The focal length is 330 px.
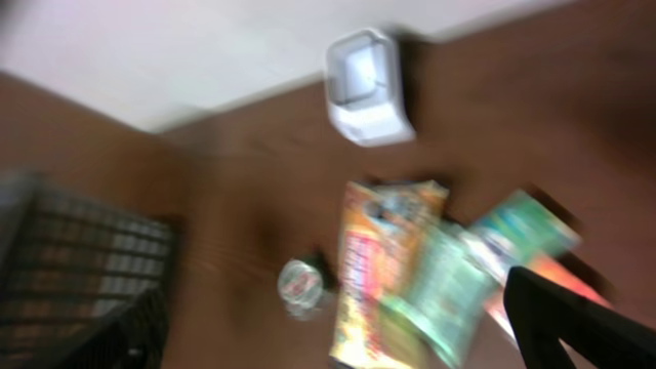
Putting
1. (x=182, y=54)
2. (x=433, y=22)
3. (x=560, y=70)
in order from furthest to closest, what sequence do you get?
(x=182, y=54)
(x=433, y=22)
(x=560, y=70)

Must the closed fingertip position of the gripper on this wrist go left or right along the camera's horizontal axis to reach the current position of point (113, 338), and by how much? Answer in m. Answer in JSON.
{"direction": "left", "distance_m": 0.045}

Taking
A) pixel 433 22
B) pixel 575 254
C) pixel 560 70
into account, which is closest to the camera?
pixel 575 254

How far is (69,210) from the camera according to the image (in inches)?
19.48

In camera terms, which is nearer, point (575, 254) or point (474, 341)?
point (575, 254)

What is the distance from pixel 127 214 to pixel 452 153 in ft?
1.75

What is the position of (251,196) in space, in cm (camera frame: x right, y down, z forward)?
(-12.8, 2.3, 57.9)

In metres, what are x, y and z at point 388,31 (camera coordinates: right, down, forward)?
(0.090, -0.213, 0.464)

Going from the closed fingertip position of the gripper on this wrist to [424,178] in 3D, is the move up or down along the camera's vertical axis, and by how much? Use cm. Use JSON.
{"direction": "up", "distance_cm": 4.0}

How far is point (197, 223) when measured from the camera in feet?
2.14

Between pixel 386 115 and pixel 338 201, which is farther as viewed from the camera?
pixel 338 201

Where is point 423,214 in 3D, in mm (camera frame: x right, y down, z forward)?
(96, 31, 322)

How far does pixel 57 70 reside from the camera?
0.70 meters

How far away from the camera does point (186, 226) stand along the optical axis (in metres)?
0.68

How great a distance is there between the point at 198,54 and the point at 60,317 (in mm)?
461

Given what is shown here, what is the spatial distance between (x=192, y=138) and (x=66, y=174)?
33.6 centimetres

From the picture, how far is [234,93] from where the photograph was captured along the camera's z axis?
68.5 centimetres

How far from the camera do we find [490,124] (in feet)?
1.22

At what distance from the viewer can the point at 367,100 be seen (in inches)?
16.12

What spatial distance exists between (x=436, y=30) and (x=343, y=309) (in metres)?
0.38

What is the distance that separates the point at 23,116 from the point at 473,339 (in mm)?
980

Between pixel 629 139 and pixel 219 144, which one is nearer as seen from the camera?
pixel 629 139

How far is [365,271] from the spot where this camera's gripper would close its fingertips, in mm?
250

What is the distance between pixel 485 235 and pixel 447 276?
2.09 inches

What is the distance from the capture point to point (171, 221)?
71.3 centimetres

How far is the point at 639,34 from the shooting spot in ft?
1.04

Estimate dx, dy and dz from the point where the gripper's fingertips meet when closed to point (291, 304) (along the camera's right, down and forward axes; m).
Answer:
(-0.043, 0.121, 0.331)
